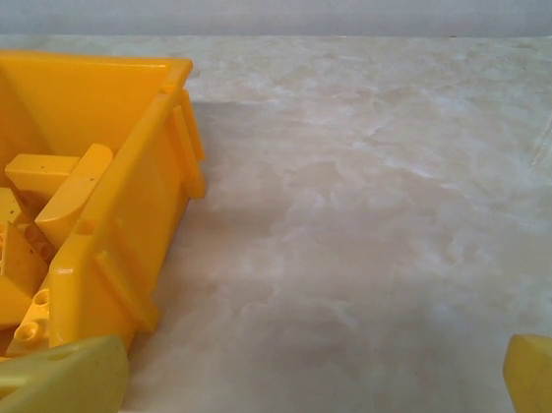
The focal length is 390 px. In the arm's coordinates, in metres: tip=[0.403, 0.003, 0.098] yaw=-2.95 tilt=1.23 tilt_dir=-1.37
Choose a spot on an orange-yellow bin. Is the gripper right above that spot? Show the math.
Orange-yellow bin: at (129, 215)
Where the gripper would land: below the picture
Offset right in the picture ~ -0.077 m
Offset up in the picture ~ 0.068 m
Picture right, in the arm's axes = (cos(yaw), sin(yaw)) = (cos(-2.95), sin(-2.95)) = (-0.982, -0.190)
Picture up, in the arm's axes = (-sin(yaw), cos(yaw)) = (0.190, -0.982)
Move = offset right * picture right + offset up * picture up = -0.077 * (-0.982, -0.190) + 0.068 * (0.190, -0.982) = (0.089, -0.052) m
Target = tip + move = (0.403, 0.003) + (0.089, -0.052) = (0.492, -0.049) m
Distance to move = sqrt(0.089**2 + (-0.052)**2) = 0.103 m
Lined up (within 0.02 m)? 0.103 >= 0.02, so no
